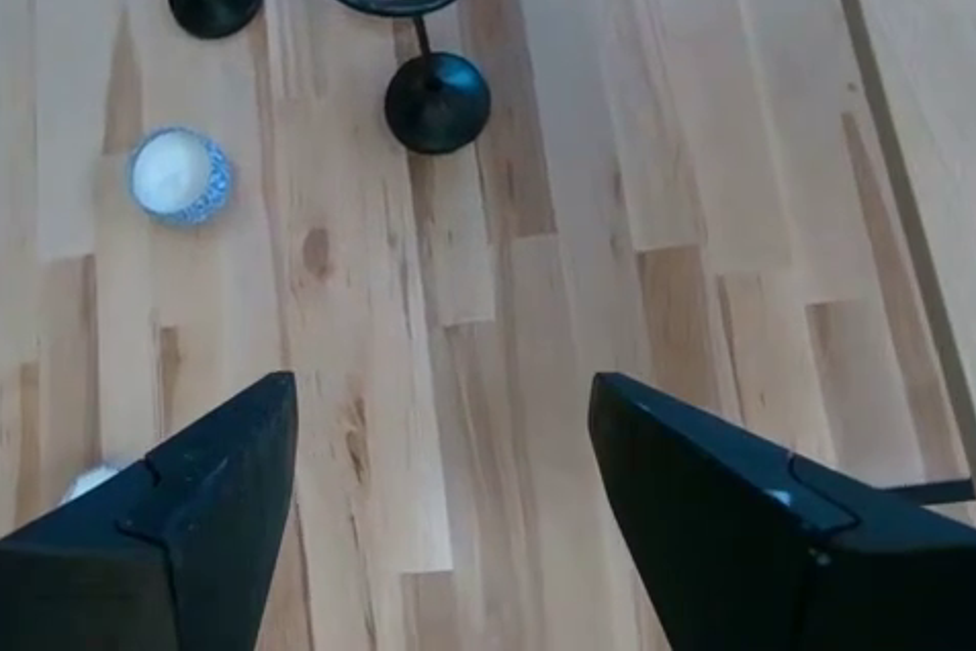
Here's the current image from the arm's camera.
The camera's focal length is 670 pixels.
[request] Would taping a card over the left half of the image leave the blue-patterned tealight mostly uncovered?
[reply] no
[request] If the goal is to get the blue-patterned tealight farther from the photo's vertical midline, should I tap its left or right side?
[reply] right
